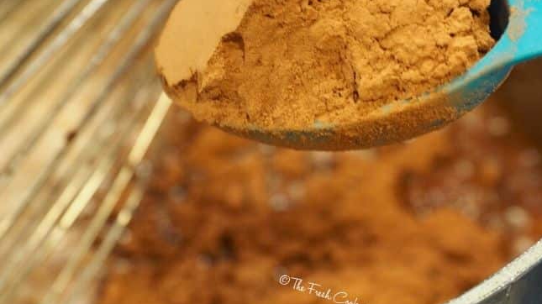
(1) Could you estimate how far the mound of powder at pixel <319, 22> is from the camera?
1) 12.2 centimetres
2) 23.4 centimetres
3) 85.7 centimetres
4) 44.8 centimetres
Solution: 2)
